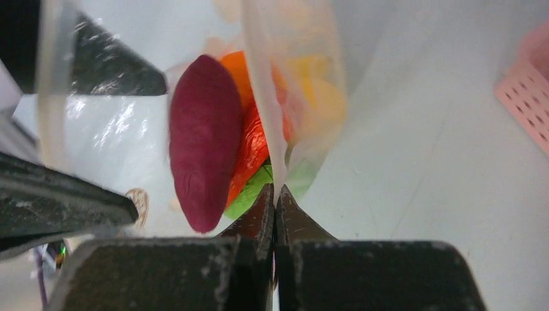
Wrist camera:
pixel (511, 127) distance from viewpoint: 26 cm
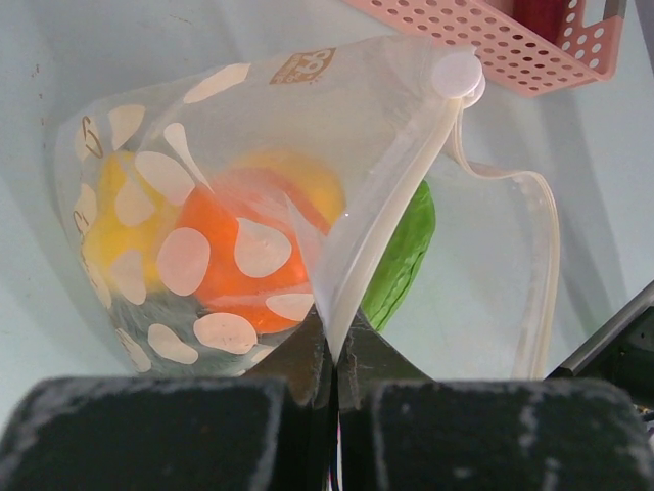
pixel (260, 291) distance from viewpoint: 18 cm
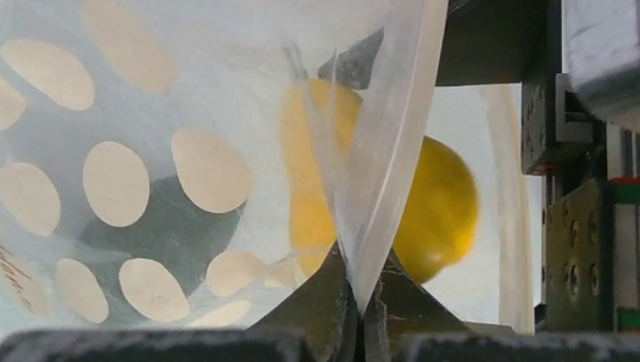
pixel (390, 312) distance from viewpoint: 9 cm
